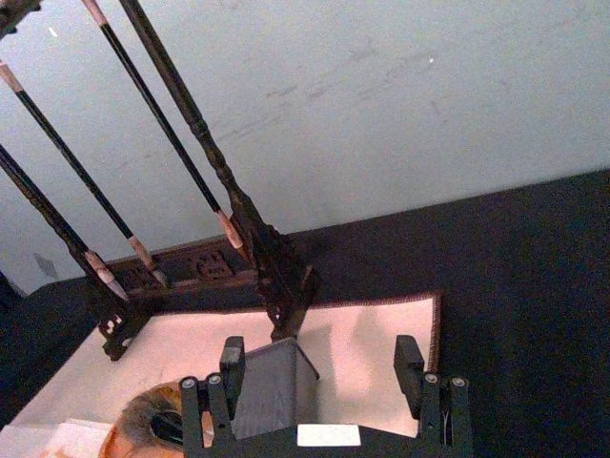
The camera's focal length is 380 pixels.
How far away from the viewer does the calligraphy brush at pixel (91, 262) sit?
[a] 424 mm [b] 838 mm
[a] 424 mm
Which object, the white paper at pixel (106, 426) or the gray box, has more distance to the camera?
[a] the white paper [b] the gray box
[a] the white paper
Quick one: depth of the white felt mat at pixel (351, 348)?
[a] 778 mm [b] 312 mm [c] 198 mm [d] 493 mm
[b] 312 mm
